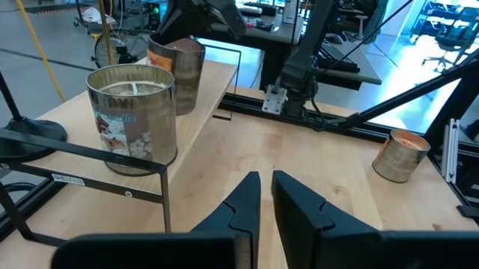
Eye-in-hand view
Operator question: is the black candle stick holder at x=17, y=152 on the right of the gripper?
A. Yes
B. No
B. No
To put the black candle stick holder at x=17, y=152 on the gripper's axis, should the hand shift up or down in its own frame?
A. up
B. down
B. down
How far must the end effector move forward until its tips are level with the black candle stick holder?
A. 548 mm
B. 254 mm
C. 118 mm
C. 118 mm
